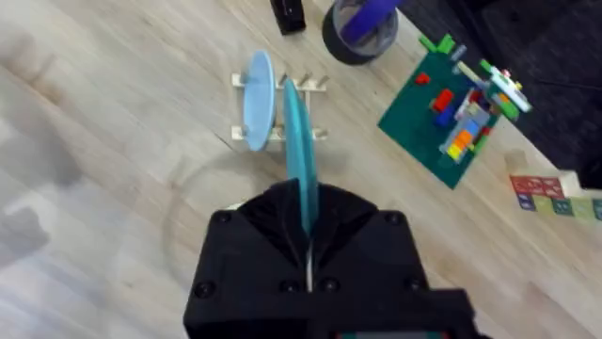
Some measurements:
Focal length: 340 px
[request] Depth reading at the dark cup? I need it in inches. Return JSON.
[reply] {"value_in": 17.9}
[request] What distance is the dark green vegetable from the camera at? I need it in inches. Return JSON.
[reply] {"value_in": null}
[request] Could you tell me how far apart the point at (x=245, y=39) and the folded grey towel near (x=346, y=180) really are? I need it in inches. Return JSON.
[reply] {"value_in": null}
